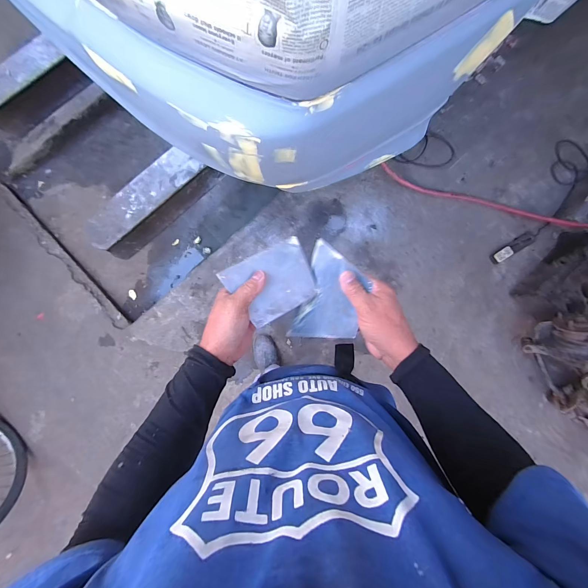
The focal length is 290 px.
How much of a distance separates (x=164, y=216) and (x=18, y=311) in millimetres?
958

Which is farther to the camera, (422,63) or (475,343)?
(475,343)

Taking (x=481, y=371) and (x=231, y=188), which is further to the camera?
(x=231, y=188)

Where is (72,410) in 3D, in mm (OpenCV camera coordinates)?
(-996, 526, 1332)

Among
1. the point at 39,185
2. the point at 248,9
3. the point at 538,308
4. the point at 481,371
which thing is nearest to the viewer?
the point at 248,9

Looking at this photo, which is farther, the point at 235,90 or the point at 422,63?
the point at 422,63

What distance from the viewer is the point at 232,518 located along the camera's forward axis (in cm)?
18.4

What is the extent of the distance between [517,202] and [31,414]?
244.5cm

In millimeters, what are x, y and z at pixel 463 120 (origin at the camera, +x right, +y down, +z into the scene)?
(873, -891, 1495)

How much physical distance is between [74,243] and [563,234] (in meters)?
2.35

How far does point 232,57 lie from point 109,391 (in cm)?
139.3

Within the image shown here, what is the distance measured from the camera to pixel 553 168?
143.3 centimetres

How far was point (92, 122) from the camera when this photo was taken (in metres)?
1.58

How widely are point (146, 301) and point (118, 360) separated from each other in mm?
302

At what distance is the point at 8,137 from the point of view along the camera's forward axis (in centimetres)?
151.8

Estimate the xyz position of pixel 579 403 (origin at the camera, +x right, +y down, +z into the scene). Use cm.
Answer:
(113.3, 43.6, 113.9)

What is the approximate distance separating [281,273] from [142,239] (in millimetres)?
888

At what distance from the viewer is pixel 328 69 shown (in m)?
0.35

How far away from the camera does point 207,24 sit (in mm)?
321

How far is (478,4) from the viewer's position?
409mm

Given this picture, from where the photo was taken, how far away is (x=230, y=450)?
0.25 metres

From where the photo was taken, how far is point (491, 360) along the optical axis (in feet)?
4.34

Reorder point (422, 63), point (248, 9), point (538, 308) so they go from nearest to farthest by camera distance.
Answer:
point (248, 9) → point (422, 63) → point (538, 308)
